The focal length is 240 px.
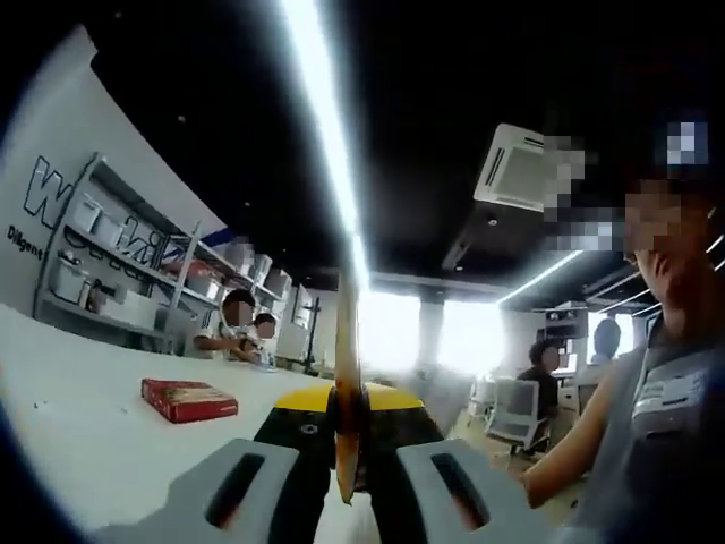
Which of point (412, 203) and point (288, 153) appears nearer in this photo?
point (288, 153)

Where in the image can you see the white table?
(68, 419)

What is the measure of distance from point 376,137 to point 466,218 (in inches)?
61.23

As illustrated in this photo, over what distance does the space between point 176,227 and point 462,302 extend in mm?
5374

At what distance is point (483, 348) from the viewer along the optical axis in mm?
4375

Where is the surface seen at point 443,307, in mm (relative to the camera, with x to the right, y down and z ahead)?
(1892, 715, 4942)

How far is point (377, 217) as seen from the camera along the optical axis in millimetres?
3144

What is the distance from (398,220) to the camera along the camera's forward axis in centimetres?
313.1

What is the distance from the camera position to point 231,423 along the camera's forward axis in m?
0.46

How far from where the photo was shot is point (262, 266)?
389.2 cm

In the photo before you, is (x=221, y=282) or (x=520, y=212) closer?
(x=520, y=212)

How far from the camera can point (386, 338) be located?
15.794 ft

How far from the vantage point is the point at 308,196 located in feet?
9.38

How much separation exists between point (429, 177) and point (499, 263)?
2344 mm

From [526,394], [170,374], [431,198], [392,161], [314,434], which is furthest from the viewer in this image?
[431,198]

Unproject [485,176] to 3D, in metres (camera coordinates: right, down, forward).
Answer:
(1.176, -0.898, 1.821)

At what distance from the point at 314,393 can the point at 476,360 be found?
518.0 cm

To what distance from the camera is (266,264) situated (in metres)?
4.05
